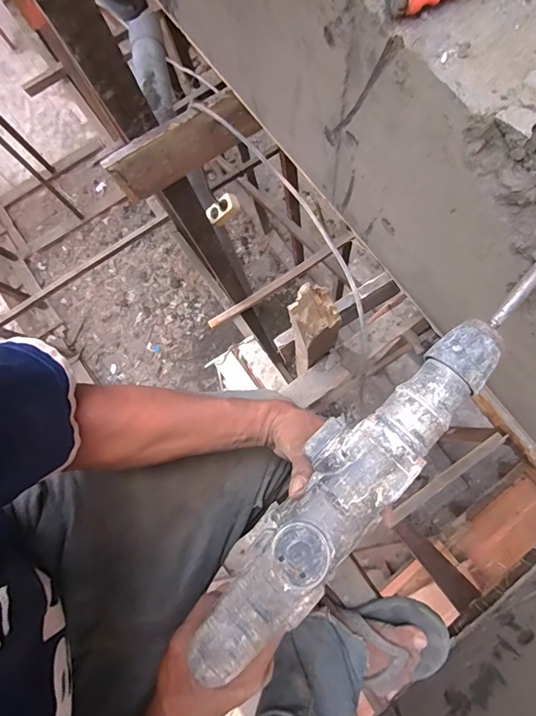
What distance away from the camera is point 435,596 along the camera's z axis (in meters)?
1.549

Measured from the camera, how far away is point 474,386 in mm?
345

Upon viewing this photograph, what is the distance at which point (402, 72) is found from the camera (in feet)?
1.209

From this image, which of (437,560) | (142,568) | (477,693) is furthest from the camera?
(437,560)

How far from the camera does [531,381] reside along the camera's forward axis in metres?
0.533

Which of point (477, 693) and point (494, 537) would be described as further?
point (494, 537)

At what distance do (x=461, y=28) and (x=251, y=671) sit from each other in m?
0.573

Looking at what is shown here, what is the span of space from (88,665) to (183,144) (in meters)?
0.851

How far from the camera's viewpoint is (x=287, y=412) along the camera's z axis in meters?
0.459

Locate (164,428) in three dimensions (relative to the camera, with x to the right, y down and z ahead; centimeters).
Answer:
(-9.8, 6.6, 43.0)

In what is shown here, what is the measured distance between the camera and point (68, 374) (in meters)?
0.384

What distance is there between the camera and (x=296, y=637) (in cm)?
61.4

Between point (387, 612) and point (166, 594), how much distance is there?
0.349 metres

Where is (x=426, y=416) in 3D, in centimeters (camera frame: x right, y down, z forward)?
(13.5, 4.8, 34.3)

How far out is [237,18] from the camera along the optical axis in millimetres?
614

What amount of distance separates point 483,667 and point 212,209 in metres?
1.194

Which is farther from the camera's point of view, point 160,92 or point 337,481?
point 160,92

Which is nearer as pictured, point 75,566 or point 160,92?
point 75,566

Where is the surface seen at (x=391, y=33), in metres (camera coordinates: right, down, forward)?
(0.116, -0.303, 0.354)

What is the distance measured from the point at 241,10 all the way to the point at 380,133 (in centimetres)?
32.6

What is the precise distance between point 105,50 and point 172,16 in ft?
1.012

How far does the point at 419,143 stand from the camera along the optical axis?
415 millimetres

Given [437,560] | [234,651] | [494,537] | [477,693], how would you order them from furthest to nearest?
[494,537]
[437,560]
[477,693]
[234,651]
